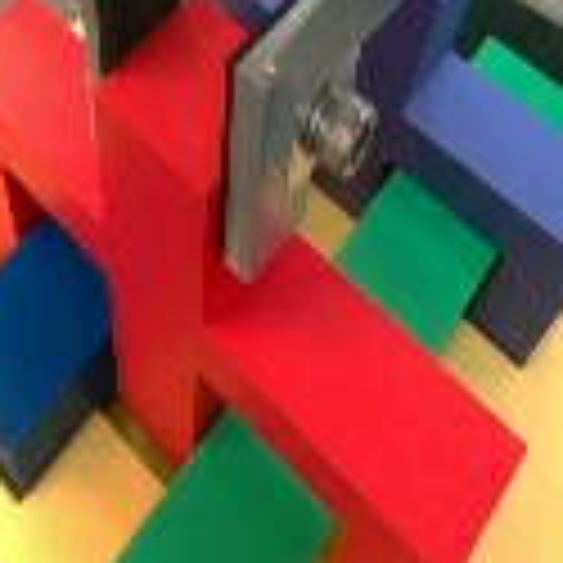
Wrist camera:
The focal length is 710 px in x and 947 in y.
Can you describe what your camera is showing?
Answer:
I see a close-up of red, green, blue and purple blocks on a yellowish surface, with a grey metal part and a bolt above them.
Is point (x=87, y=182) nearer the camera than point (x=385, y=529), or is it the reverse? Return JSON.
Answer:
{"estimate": "point (x=385, y=529)"}
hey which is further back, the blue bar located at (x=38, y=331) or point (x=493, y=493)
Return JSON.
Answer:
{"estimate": "blue bar located at (x=38, y=331)"}
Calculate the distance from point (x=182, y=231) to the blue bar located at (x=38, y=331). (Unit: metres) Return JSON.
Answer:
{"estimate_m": 0.076}
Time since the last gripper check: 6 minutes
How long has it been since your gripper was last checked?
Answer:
6 minutes
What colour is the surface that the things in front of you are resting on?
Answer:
Yellowish tan
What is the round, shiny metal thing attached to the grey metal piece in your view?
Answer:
A bolt
